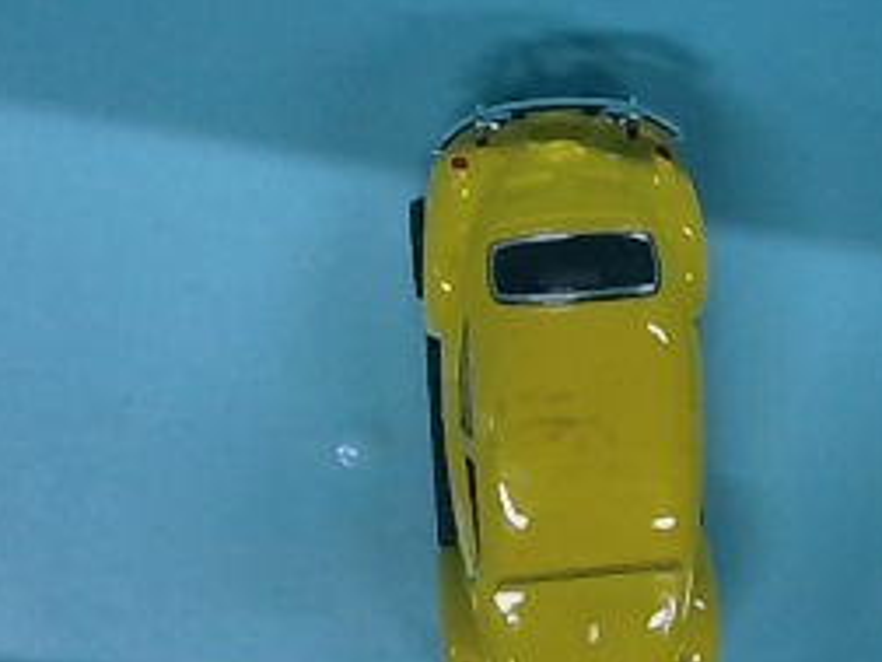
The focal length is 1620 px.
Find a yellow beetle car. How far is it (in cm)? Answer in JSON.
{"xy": [554, 225], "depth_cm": 24.6}
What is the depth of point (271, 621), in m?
0.28
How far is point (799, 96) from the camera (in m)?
0.28
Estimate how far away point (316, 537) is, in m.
0.28
